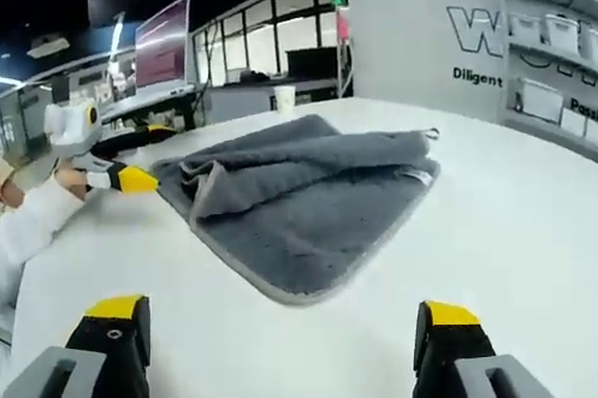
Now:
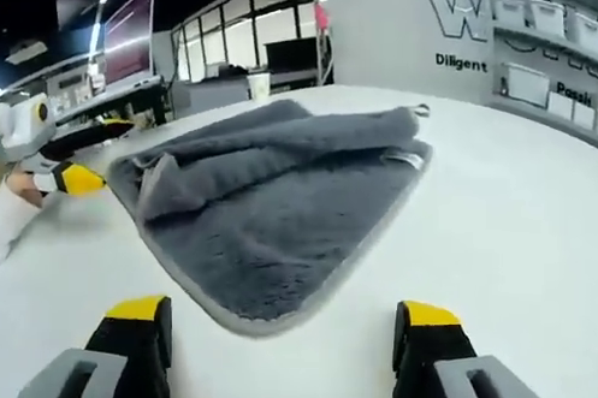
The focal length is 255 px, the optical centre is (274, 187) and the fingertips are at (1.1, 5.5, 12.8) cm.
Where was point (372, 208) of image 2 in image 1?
[387, 215]
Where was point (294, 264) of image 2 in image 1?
[325, 255]
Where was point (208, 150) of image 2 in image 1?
[252, 162]
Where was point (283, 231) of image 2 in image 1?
[315, 230]
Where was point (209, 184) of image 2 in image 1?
[255, 190]
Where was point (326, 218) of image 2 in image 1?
[349, 221]
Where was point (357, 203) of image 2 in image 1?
[374, 211]
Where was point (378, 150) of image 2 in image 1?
[393, 167]
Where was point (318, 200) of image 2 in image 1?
[342, 207]
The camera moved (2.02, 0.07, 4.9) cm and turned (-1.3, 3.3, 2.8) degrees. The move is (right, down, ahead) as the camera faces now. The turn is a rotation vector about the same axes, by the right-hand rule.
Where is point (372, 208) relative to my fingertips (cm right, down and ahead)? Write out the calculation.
Same point in image 1: (387, 215)
Lens distortion: small
Corrected for the turn = (387, 215) rotated by (1.3, -3.3, -2.8) degrees = (371, 204)
Disparity in y = 204 − 208 = -4 px, too small to triangulate
Depth ≈ 19.5 cm
Right of the camera ≈ 7.9 cm
Down from the camera ≈ 1.7 cm
Offset = (right, down, depth) − fingertips = (7.9, 1.7, 19.5) − (1.1, 5.5, 12.8) = (6.8, -3.8, 6.7) cm
Between the fingers? no
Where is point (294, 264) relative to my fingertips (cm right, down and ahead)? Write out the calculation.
Same point in image 1: (325, 255)
Lens distortion: too large to triangulate
Depth ≈ 15.3 cm
Right of the camera ≈ 1.2 cm
Down from the camera ≈ 4.8 cm
Offset = (right, down, depth) − fingertips = (1.2, 4.8, 15.3) − (1.1, 5.5, 12.8) = (0.1, -0.7, 2.5) cm
Between the fingers? no
